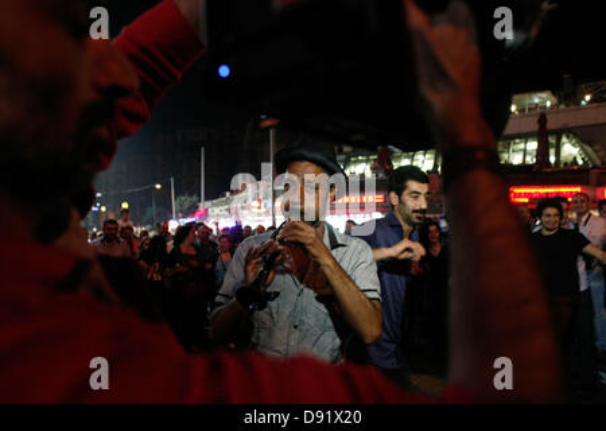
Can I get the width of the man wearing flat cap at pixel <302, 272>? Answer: Approx. 42.4 cm
